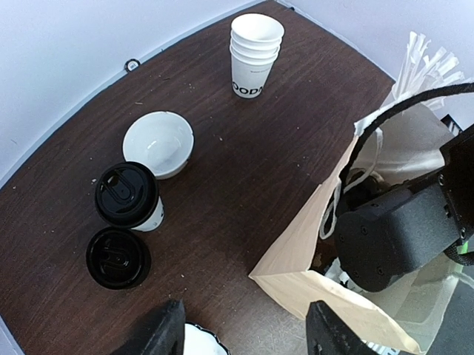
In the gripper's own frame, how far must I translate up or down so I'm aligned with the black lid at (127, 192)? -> 3.9 cm down
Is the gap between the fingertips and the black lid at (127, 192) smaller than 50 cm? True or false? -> True
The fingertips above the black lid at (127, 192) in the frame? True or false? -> False
